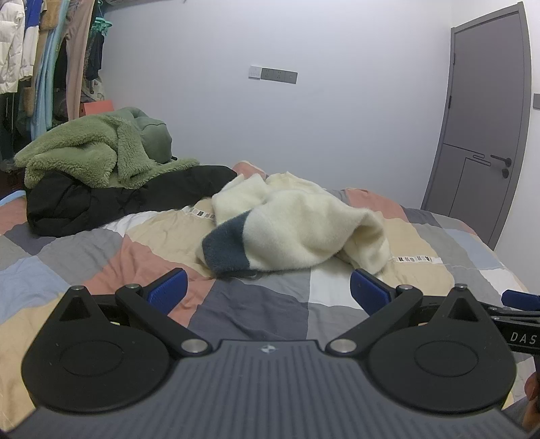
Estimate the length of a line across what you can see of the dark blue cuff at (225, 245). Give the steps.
True size ≈ 7.6 cm
Opposite edges: (201, 248), (243, 243)
Size in pixels = √((243 − 201)² + (248 − 243)²) = 42 px
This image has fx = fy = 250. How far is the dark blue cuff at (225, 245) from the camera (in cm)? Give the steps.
Distance from the camera = focal length × true size / size in pixels = 250 × 7.6 / 42 = 45.2 cm
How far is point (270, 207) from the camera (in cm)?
44.5
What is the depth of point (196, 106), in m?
1.743
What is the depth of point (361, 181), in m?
1.874
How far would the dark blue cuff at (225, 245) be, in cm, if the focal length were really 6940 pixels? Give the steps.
Distance from the camera = focal length × true size / size in pixels = 6940 × 7.6 / 42 = 1255.8 cm
